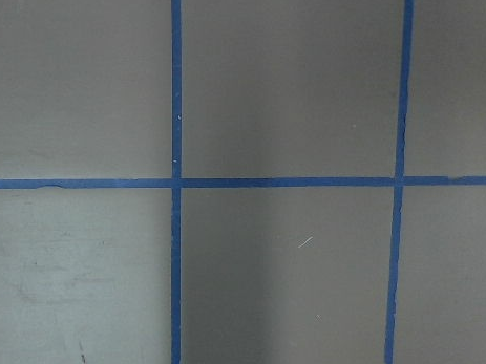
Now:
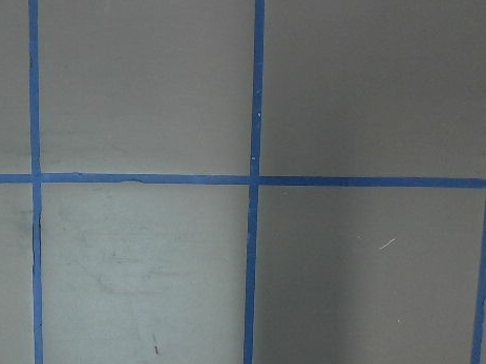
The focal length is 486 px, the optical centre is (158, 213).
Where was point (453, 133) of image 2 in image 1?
[363, 134]
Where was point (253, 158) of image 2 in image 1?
[175, 161]
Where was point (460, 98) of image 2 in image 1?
[368, 100]
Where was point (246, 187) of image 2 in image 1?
[168, 190]
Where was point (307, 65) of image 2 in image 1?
[224, 67]
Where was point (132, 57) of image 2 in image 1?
[48, 57]
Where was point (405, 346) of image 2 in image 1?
[325, 340]
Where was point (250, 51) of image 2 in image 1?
[168, 53]
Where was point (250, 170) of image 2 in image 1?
[172, 173]
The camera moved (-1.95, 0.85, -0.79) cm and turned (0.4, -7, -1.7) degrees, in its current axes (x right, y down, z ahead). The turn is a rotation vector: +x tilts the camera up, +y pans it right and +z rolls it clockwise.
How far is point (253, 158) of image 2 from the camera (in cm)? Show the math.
Same point in image 1: (175, 161)
Lens distortion: small
Corrected for the turn = (175, 161) rotated by (-0.4, 7, 1.7) degrees = (236, 165)
Shift in x = 236 - 253 = -17 px
Pixels from centre = 236 - 158 = 78 px
Depth = (focal length × move right - pixels from centre × move ahead) / shift = (486 × (-1.95) - 78 × (-0.79)) / (-17) = (-947.7 - (-61.62)) / (-17) = -886.08 / (-17) = 52.1 cm
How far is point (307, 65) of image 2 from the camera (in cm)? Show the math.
Same point in image 1: (224, 67)
Lens distortion: small
Corrected for the turn = (224, 67) rotated by (-0.4, 7, 1.7) degrees = (290, 70)
Shift in x = 290 - 307 = -17 px
Pixels from centre = 290 - 158 = 132 px
Depth = (focal length × move right - pixels from centre × move ahead) / shift = (486 × (-1.95) - 132 × (-0.79)) / (-17) = (-947.7 - (-104.28)) / (-17) = -843.42 / (-17) = 49.6 cm
